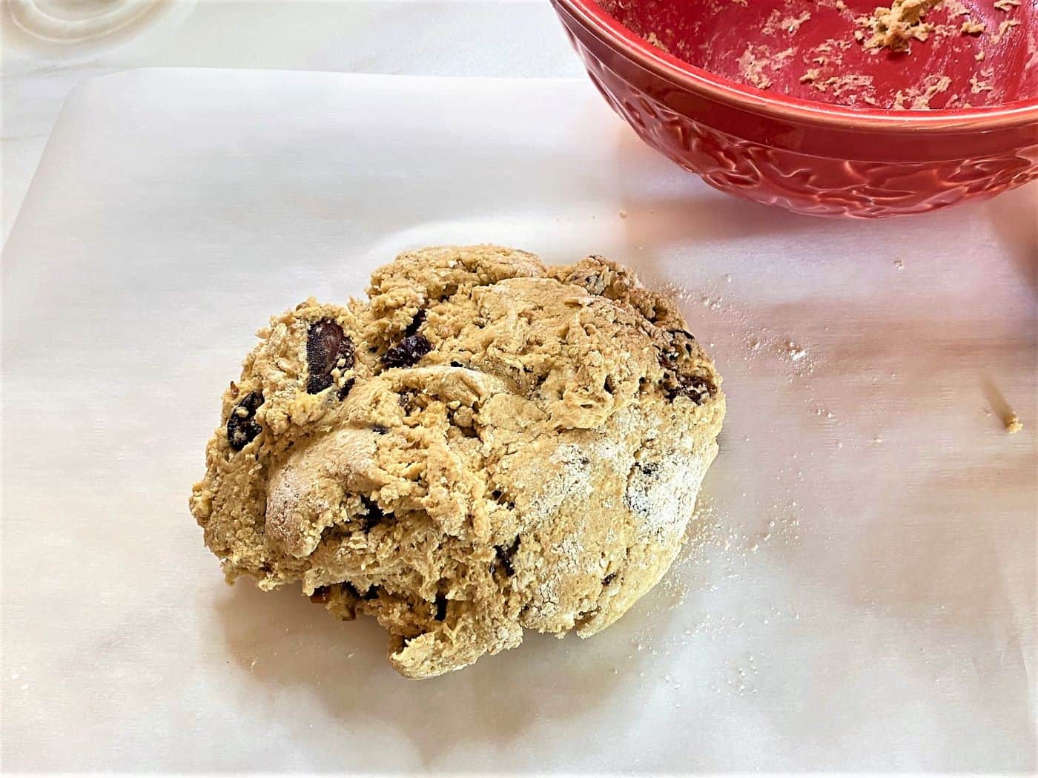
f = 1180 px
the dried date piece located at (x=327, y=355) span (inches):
1
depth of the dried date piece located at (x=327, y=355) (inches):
17
